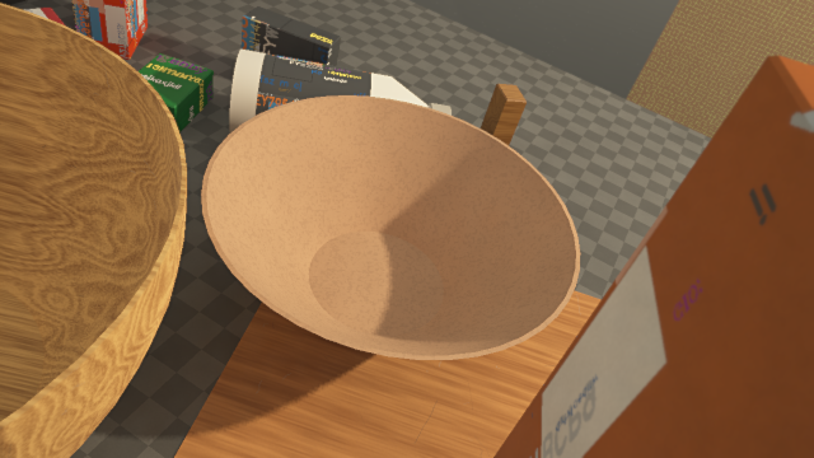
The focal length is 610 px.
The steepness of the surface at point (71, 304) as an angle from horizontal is 40°.
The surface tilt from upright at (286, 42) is 0°.
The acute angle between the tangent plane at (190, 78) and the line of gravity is 90°.
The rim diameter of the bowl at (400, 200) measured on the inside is 174 mm.
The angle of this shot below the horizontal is 42°.
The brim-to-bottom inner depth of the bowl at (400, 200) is 57 mm.
